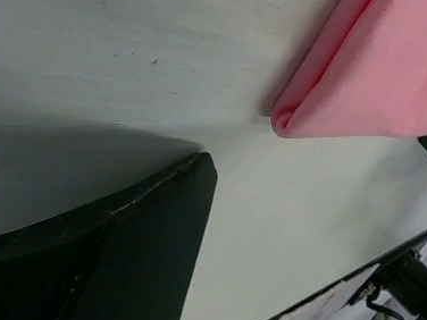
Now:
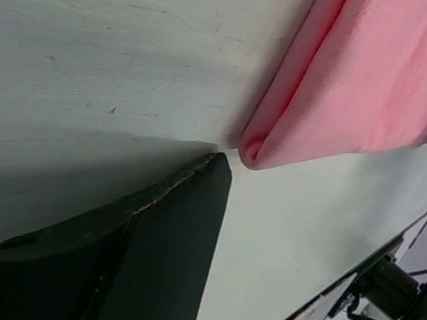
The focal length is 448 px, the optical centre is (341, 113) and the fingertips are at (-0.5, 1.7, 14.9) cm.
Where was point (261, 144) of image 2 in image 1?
[292, 114]
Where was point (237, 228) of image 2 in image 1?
[263, 197]
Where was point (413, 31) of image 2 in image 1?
out of view
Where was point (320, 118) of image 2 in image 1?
[352, 95]
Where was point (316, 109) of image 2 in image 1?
[348, 85]
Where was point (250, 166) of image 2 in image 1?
[280, 133]
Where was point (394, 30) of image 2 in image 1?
out of view
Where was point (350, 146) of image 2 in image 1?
[380, 129]
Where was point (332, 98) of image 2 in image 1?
[364, 75]
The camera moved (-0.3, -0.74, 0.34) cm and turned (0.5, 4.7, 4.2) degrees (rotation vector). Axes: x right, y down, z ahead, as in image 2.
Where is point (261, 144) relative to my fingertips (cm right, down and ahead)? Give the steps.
In image 1: (292, 114)
Lens distortion: small
Without the rotation = (292, 114) rotated by (-0.5, -4.7, -4.2) degrees = (255, 123)
Disparity in y = 123 - 144 = -21 px
Pixels from centre = 123 - 113 = 10 px
Depth = (focal length · move down - pixels from centre · move ahead) / disparity = (448 · (-0.74) - 10 · 0.34) / (-21) = (-331.52 - 3.4) / (-21) = -334.92 / (-21) = 15.9 cm
Right of the camera = (x - centre x) · depth / focal length = (261 - 341) · 15.9 / 448 = -2.8 cm
Down from the camera = (y - centre y) · depth / focal length = (144 - 113) · 15.9 / 448 = 1.1 cm
Offset = (right, down, depth) - fingertips = (-2.8, 1.1, 15.9) - (-0.5, 1.7, 14.9) = (-2.3, -0.6, 1.0) cm
If I closed now, would that point be between the fingertips? maybe
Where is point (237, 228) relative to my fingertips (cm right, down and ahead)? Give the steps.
In image 1: (263, 197)
Lens distortion: small
Without the rotation = (263, 197) rotated by (-0.5, -4.7, -4.2) degrees = (231, 210)
Disparity in y = 210 - 228 = -18 px
Pixels from centre = 210 - 113 = 97 px
Depth = (focal length · move down - pixels from centre · move ahead) / disparity = (448 · (-0.74) - 97 · 0.34) / (-18) = (-331.52 - 32.98) / (-18) = -364.5 / (-18) = 20.2 cm
Right of the camera = (x - centre x) · depth / focal length = (237 - 341) · 20.2 / 448 = -4.7 cm
Down from the camera = (y - centre y) · depth / focal length = (228 - 113) · 20.2 / 448 = 5.2 cm
Offset = (right, down, depth) - fingertips = (-4.7, 5.2, 20.2) - (-0.5, 1.7, 14.9) = (-4.2, 3.5, 5.3) cm
If I closed now, would that point be between the fingertips? no
